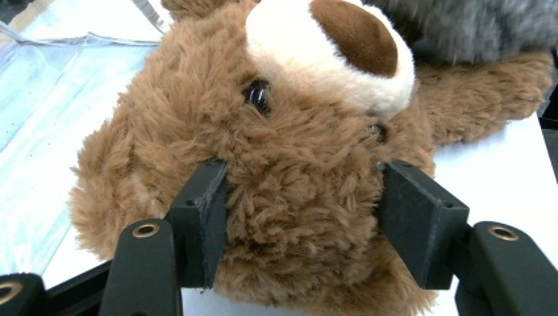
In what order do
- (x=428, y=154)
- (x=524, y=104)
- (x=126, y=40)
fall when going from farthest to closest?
1. (x=126, y=40)
2. (x=524, y=104)
3. (x=428, y=154)

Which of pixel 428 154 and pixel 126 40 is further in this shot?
pixel 126 40

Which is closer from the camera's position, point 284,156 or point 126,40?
point 284,156

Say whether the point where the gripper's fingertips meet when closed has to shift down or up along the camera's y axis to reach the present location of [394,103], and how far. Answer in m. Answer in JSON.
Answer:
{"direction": "up", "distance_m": 0.026}

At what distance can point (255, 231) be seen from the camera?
0.09 m

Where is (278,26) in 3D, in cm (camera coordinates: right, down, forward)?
(0.0, -4.8, 10.4)

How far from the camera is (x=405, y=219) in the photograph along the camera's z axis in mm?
79

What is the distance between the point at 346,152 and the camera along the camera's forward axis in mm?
87

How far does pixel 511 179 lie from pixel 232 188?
16.6 cm

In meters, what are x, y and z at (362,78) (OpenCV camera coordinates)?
(0.026, -0.025, 0.089)

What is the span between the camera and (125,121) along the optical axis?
0.354ft

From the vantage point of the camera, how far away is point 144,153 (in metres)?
0.10

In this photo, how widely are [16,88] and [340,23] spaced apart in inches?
13.08

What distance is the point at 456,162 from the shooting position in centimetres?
17.4

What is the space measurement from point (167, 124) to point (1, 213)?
0.655 feet

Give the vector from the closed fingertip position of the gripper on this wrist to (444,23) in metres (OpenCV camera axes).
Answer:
(0.077, -0.079, 0.036)

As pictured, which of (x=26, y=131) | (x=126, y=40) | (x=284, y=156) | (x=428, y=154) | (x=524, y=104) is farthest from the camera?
(x=126, y=40)

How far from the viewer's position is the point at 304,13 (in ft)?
0.30

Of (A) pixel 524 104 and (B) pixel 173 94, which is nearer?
(B) pixel 173 94

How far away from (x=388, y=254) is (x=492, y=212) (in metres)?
0.10

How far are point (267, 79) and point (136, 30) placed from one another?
0.877 feet

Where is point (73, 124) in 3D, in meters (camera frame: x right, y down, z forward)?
(-0.175, -0.029, 0.240)

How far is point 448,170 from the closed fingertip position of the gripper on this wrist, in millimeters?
110

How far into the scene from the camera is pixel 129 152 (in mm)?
102

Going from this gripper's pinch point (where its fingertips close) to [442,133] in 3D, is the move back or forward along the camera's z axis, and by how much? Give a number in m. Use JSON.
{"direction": "forward", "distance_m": 0.052}

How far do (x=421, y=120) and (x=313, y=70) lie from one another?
54 mm

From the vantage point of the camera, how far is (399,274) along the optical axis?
0.308 ft
